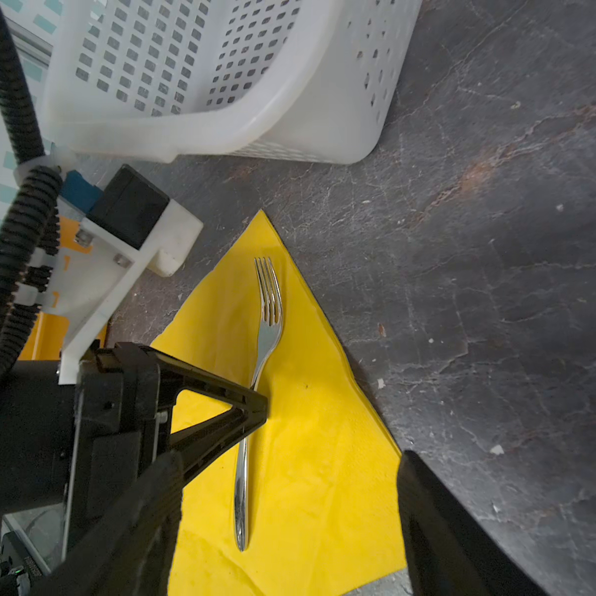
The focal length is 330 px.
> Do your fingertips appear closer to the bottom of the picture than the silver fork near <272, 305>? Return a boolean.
True.
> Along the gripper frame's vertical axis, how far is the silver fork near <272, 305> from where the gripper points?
Down: 0.021 m.
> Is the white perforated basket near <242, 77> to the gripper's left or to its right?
Left.
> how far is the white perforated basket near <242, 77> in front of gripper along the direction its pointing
0.244 m.
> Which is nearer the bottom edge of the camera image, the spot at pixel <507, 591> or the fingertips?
The spot at pixel <507, 591>.
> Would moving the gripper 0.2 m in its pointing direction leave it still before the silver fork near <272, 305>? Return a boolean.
False
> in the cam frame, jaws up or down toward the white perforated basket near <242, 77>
Up.
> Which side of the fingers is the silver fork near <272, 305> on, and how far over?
Left: 0.008 m.
